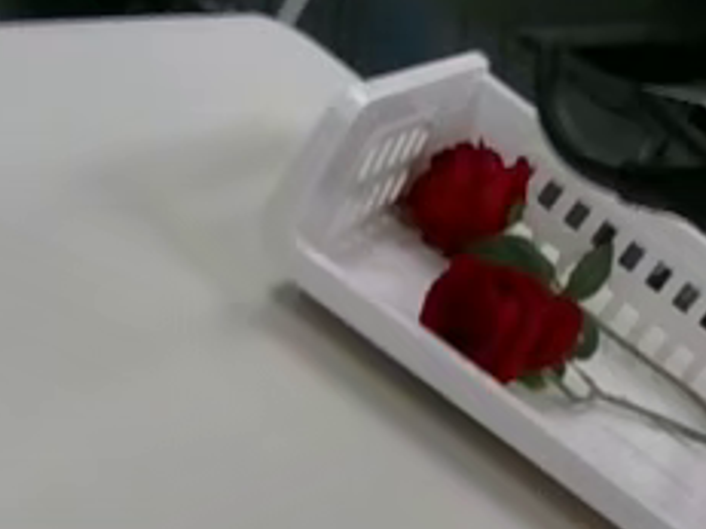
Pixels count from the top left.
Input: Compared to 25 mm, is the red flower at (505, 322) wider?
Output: Yep.
